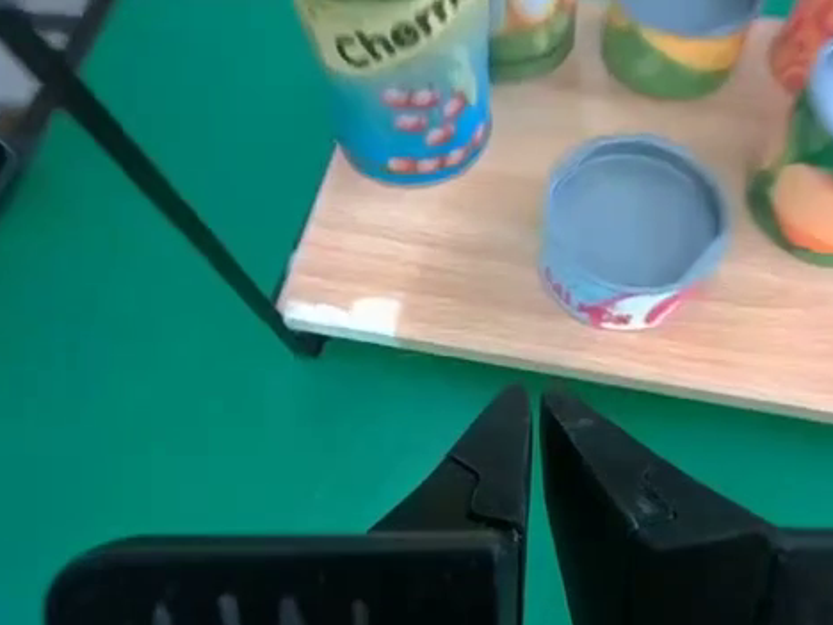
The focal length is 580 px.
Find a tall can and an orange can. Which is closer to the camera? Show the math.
Tall can: at (399, 47), depth ≈ 17.4 cm
Orange can: at (807, 34), depth ≈ 23.8 cm
Comparison: 17.4 < 23.8
Closer to the camera: tall can
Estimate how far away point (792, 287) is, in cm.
22.2
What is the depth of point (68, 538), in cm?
23.1
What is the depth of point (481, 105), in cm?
22.2
